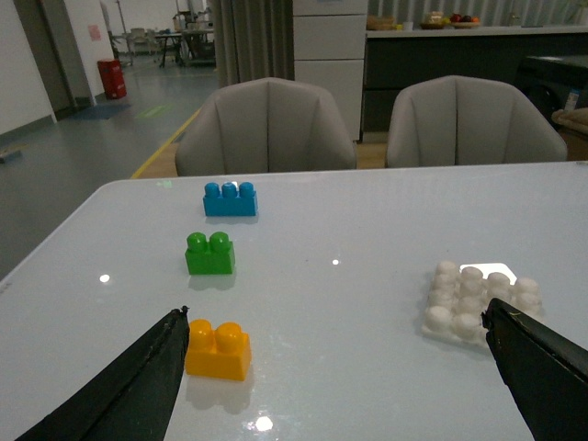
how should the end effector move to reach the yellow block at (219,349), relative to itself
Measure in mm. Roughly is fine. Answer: left by 83 mm / down by 220 mm / forward by 178 mm
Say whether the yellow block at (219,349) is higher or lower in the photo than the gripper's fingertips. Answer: lower
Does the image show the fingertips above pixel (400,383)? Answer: yes
